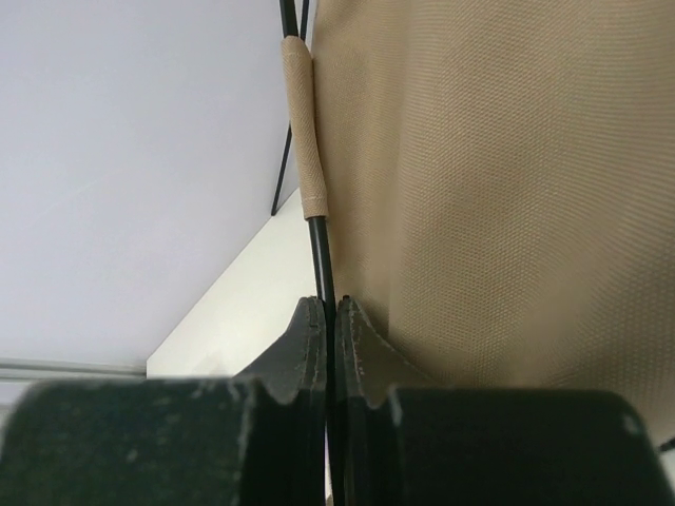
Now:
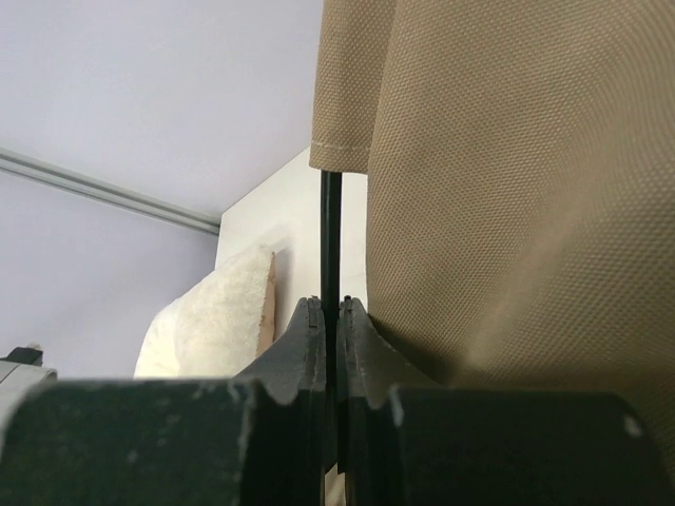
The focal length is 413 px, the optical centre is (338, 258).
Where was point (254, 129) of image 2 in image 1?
[166, 267]
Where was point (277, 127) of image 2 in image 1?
[189, 260]
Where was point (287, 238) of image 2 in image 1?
[217, 369]
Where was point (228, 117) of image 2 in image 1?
[136, 261]
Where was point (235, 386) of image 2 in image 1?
on the gripper
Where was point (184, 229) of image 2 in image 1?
hidden
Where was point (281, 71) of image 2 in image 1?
[182, 208]
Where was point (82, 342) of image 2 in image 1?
out of view
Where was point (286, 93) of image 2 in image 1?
[191, 227]
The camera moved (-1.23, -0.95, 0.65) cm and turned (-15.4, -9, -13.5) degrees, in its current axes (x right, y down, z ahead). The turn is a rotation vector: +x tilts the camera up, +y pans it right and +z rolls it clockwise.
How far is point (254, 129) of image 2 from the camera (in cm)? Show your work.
In image 1: (166, 267)
Lens distortion: small
Corrected for the turn = (166, 267) rotated by (15.4, 9, 13.5) degrees = (248, 124)
Shift in x = 248 - 254 = -6 px, too small to triangulate
Depth ≈ 64.0 cm
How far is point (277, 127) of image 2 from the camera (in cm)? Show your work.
In image 1: (189, 260)
Lens distortion: small
Corrected for the turn = (189, 260) rotated by (15.4, 9, 13.5) degrees = (270, 122)
Shift in x = 270 - 277 = -7 px, too small to triangulate
Depth ≈ 63.5 cm
